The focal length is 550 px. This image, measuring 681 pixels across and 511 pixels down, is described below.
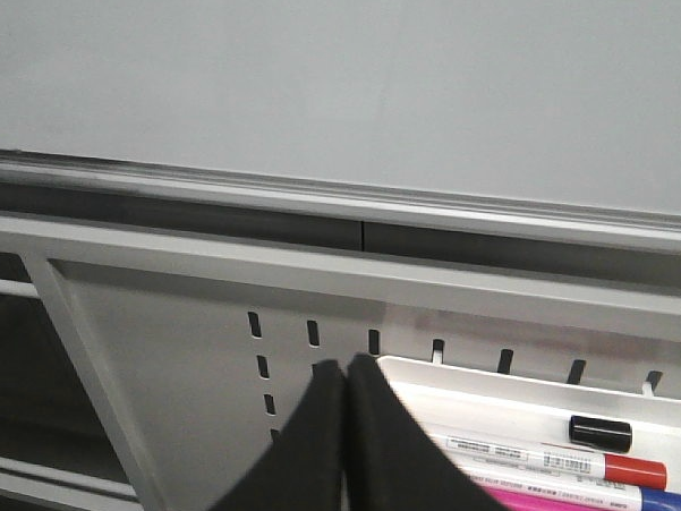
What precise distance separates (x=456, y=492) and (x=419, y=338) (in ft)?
0.904

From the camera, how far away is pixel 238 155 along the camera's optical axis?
283 mm

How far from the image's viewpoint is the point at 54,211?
1.129 ft

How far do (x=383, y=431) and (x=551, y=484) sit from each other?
25.8cm

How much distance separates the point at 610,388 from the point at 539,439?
0.174 feet

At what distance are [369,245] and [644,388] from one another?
0.601ft

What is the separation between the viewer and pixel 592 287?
27.9 centimetres

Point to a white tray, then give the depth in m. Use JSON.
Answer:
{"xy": [491, 402], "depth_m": 0.342}

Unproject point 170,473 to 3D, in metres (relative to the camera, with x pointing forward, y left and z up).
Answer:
(0.505, 0.152, -0.194)

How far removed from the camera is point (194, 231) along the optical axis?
328 millimetres

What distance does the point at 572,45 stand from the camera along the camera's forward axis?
0.216 metres

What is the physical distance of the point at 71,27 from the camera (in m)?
0.261

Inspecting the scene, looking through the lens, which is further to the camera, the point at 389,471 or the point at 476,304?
the point at 476,304

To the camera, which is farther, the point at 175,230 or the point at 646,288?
the point at 175,230

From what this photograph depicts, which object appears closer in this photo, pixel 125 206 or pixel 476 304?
pixel 476 304

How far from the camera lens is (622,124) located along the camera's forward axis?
0.229 m

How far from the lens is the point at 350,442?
0.309ft

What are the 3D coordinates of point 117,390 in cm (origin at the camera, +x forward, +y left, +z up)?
(43.9, 17.3, -10.5)
